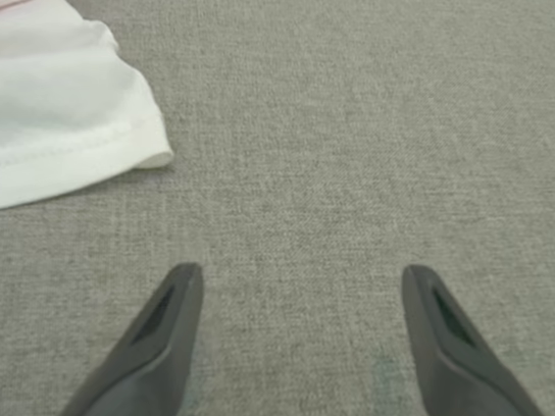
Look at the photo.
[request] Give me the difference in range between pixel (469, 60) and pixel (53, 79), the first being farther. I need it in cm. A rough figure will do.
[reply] The difference in camera distance, pixel (469, 60) minus pixel (53, 79), is 7 cm.
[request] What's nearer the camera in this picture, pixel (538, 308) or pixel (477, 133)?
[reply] The nearer to the camera, of pixel (538, 308) and pixel (477, 133), is pixel (538, 308).
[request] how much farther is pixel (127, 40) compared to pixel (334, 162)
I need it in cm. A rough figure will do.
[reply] Pixel (127, 40) is more remote from the camera than pixel (334, 162) by 3 cm.
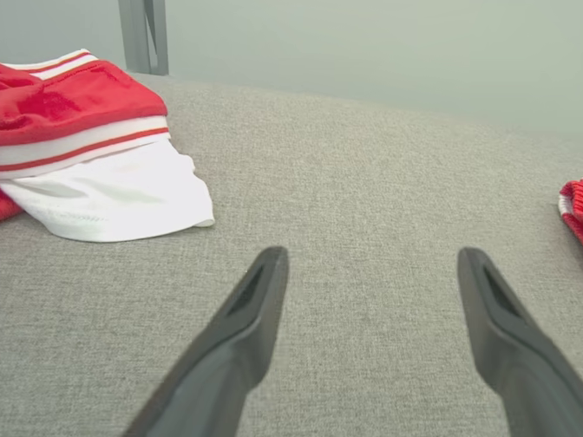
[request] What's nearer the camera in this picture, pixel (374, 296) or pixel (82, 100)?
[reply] The nearer to the camera, of pixel (374, 296) and pixel (82, 100), is pixel (374, 296).
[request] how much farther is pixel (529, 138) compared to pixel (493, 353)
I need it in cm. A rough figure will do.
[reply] Pixel (529, 138) is more remote from the camera than pixel (493, 353) by 36 cm.
